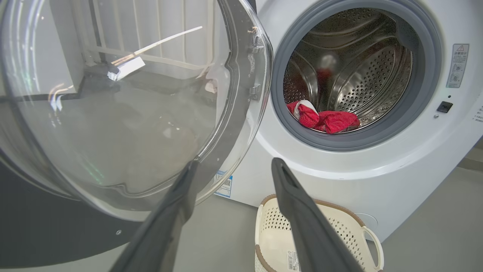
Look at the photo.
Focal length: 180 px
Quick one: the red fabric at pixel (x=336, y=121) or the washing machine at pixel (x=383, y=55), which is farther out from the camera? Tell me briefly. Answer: The washing machine, it's more distant.
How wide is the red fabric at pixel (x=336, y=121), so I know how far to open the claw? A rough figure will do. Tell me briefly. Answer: The red fabric at pixel (x=336, y=121): about 57 millimetres.
